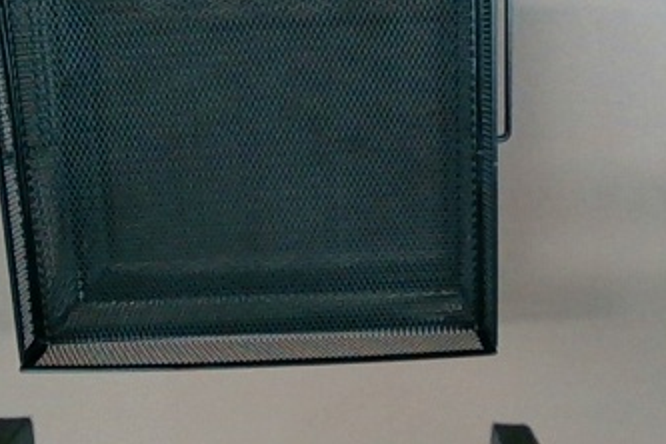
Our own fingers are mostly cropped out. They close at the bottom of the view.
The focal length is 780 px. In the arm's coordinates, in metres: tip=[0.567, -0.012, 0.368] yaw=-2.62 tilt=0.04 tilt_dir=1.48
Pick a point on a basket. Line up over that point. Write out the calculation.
Basket: at (243, 153)
Where the gripper would land: (311, 170)
Offset right in the picture ≈ -0.046 m
Offset up in the picture ≈ 0.013 m
Picture right, in the arm's axes = (cos(yaw), sin(yaw)) = (cos(-2.62), sin(-2.62)) = (-0.867, -0.498)
Picture up, in the arm's axes = (-sin(yaw), cos(yaw)) = (0.498, -0.867)
Move = offset right · picture right + offset up · picture up = -0.046 · (-0.867, -0.498) + 0.013 · (0.498, -0.867) = (0.046, 0.012) m
New position = tip + move = (0.567, -0.012) + (0.046, 0.012) = (0.613, 0.000) m
Length of the move = √(0.046² + 0.012²) = 0.048 m
Lined up before the move (within 0.02 m)? 0.048 ≥ 0.02, so no
